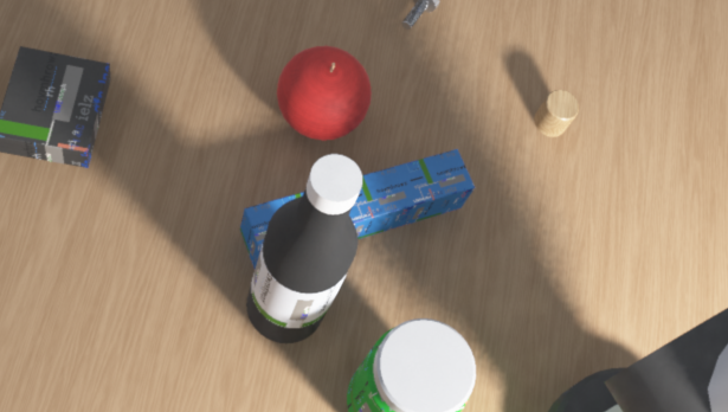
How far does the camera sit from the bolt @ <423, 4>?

36.5 inches

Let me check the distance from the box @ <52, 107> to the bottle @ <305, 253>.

10.8 inches

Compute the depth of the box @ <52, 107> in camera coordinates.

31.8 inches

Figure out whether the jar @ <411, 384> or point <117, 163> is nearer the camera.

the jar @ <411, 384>

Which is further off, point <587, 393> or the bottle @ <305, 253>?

point <587, 393>

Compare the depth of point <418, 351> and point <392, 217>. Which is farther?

point <392, 217>

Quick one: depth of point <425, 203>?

32.3 inches

